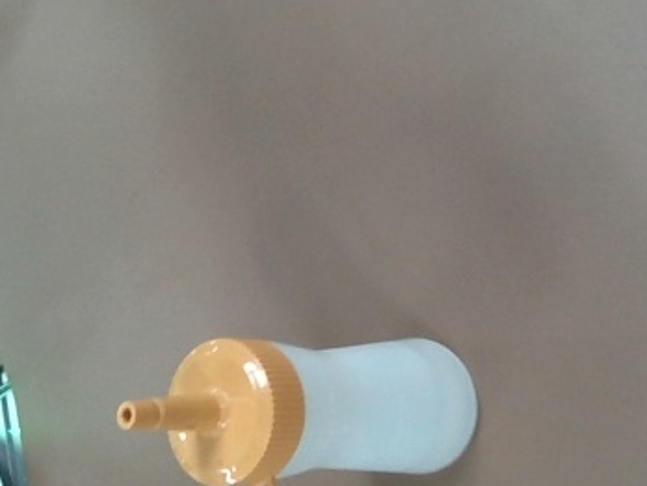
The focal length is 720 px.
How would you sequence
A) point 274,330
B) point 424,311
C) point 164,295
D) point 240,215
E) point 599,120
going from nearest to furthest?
point 599,120 → point 424,311 → point 274,330 → point 240,215 → point 164,295

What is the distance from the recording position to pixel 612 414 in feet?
1.065

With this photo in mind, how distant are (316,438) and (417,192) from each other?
0.180 m

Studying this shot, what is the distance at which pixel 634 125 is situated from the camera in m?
0.341

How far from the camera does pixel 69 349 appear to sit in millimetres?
567

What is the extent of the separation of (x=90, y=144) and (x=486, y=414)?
395mm

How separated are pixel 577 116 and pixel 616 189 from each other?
0.044m

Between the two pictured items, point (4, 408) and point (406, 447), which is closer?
point (406, 447)

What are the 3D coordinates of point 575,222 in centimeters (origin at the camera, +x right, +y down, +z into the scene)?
(12.5, -1.0, 35.0)

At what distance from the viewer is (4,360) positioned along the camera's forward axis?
24.22 inches

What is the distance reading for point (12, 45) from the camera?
69.1 cm

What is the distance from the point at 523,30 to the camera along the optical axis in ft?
1.260

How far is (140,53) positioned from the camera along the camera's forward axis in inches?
22.67

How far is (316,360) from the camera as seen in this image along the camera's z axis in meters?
0.289

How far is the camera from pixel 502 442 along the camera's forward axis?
13.90 inches

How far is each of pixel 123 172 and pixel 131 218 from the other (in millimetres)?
41

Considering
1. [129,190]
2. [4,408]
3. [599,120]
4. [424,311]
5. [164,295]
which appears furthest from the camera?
[4,408]

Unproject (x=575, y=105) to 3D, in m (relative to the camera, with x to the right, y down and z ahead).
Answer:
(0.128, -0.070, 0.360)

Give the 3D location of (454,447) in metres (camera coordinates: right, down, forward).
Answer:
(0.066, 0.102, 0.354)

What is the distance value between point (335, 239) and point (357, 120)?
0.243ft

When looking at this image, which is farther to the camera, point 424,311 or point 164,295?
point 164,295

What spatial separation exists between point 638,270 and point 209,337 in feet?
0.903
